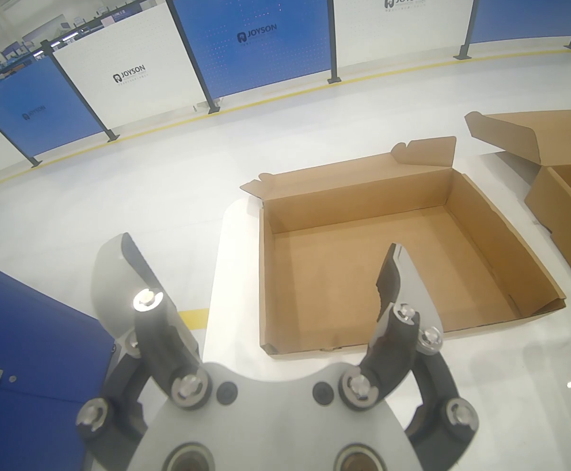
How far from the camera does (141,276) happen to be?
0.288 feet

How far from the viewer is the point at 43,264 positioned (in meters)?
1.612

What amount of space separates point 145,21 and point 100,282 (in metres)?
3.188

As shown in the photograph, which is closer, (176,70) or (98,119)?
(176,70)

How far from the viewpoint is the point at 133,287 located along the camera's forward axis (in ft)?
0.279

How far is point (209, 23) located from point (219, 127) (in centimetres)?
97.2

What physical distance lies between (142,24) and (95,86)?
974mm

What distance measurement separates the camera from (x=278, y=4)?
2.037 meters

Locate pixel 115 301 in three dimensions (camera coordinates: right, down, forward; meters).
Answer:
(-0.064, 0.025, 0.082)

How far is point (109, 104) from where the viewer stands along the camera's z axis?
2.650 meters

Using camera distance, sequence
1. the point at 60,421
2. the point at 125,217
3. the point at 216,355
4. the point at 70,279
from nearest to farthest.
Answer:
the point at 216,355, the point at 60,421, the point at 70,279, the point at 125,217

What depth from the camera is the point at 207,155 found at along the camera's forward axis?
213.2 cm

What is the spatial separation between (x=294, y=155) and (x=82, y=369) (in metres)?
1.812

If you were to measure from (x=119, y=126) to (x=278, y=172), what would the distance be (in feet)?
8.984

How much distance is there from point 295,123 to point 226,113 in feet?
3.330

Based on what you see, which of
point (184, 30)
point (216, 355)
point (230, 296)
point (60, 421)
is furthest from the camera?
point (184, 30)

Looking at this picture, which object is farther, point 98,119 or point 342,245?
point 98,119

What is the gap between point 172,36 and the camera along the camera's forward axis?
218.2 cm

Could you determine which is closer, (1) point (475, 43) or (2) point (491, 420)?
(2) point (491, 420)

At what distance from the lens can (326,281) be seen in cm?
34.2

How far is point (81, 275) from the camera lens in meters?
1.475

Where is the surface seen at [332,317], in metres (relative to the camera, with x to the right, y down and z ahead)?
(0.063, 0.111, 0.307)

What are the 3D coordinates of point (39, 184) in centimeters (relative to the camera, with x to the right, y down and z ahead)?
(-306.8, -63.7, 255.1)
